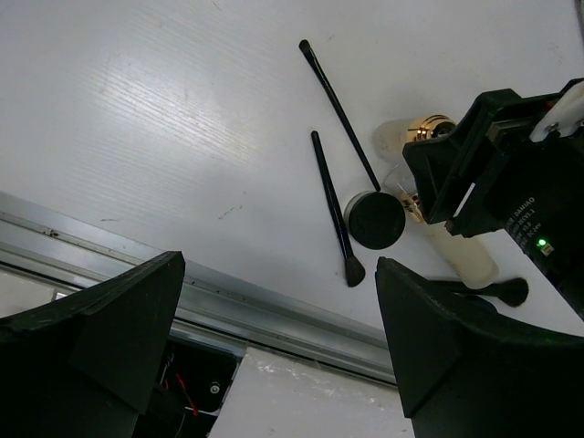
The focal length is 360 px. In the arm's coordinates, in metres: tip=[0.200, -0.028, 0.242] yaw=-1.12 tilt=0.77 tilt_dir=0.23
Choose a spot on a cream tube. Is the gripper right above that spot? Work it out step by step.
Cream tube: at (461, 257)
Going straight down, the gripper lands at: (241, 208)
Error right in the image ≈ 0.239 m
Error up in the image ≈ -0.055 m
Image right, in the arm's axes = (cos(yaw), sin(yaw)) = (cos(-1.12), sin(-1.12)) = (0.436, -0.900)
Image up, in the arm's axes = (-sin(yaw), cos(yaw)) = (0.900, 0.436)
Move = error right · image right + error up · image up = 0.239 · (0.436, -0.900) + (-0.055) · (0.900, 0.436) = (0.055, -0.239) m
New position = tip + move = (0.200, -0.028) + (0.055, -0.239) = (0.255, -0.267) m
Distance to move = √(0.055² + (-0.239)²) = 0.245 m
Lined up (within 0.02 m)? 0.245 ≥ 0.02, so no
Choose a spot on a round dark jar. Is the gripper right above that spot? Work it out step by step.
Round dark jar: at (374, 219)
Going straight down, the gripper lands at: (241, 208)
Error right in the image ≈ 0.138 m
Error up in the image ≈ -0.011 m
Image right, in the arm's axes = (cos(yaw), sin(yaw)) = (cos(-1.12), sin(-1.12)) = (0.436, -0.900)
Image up, in the arm's axes = (-sin(yaw), cos(yaw)) = (0.900, 0.436)
Move = error right · image right + error up · image up = 0.138 · (0.436, -0.900) + (-0.011) · (0.900, 0.436) = (0.050, -0.129) m
New position = tip + move = (0.200, -0.028) + (0.050, -0.129) = (0.250, -0.157) m
Distance to move = √(0.050² + (-0.129)²) = 0.138 m
Lined up (within 0.02 m)? 0.138 ≥ 0.02, so no
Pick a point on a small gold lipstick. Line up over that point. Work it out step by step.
Small gold lipstick: at (422, 128)
Going straight down, the gripper lands at: (241, 208)
Error right in the image ≈ 0.142 m
Error up in the image ≈ 0.075 m
Image right, in the arm's axes = (cos(yaw), sin(yaw)) = (cos(-1.12), sin(-1.12)) = (0.436, -0.900)
Image up, in the arm's axes = (-sin(yaw), cos(yaw)) = (0.900, 0.436)
Move = error right · image right + error up · image up = 0.142 · (0.436, -0.900) + 0.075 · (0.900, 0.436) = (0.129, -0.095) m
New position = tip + move = (0.200, -0.028) + (0.129, -0.095) = (0.329, -0.123) m
Distance to move = √(0.129² + (-0.095)²) = 0.160 m
Lined up to begin with (within 0.02 m)? 0.160 ≥ 0.02, so no
